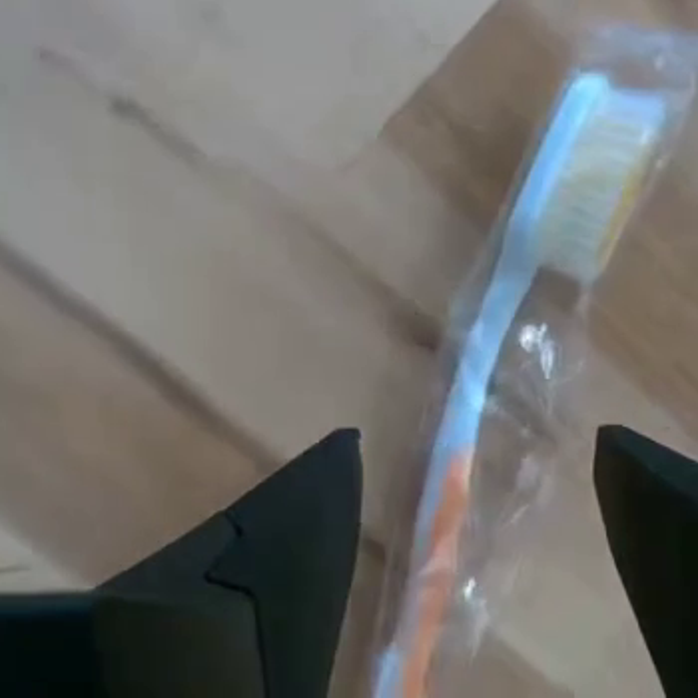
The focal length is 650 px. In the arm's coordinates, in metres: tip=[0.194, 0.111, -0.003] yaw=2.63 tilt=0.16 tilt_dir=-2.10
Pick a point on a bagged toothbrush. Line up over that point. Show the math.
Bagged toothbrush: pixel (501, 439)
Spot straight below the gripper: (485, 431)
Offset right in the picture ≈ 0.003 m
Offset up in the picture ≈ -0.002 m
Picture right, in the arm's axes = (cos(yaw), sin(yaw)) = (cos(2.63), sin(2.63)) = (-0.872, 0.490)
Picture up, in the arm's axes = (-sin(yaw), cos(yaw)) = (-0.490, -0.872)
Move = offset right × picture right + offset up × picture up = 0.003 × (-0.872, 0.490) + (-0.002) × (-0.490, -0.872) = (-0.002, 0.003) m
New position = tip + move = (0.194, 0.111) + (-0.002, 0.003) = (0.192, 0.114) m
Distance to move = √((-0.002)² + 0.003²) = 0.004 m
Lined up to begin with (within 0.02 m)? 0.004 < 0.02, so yes
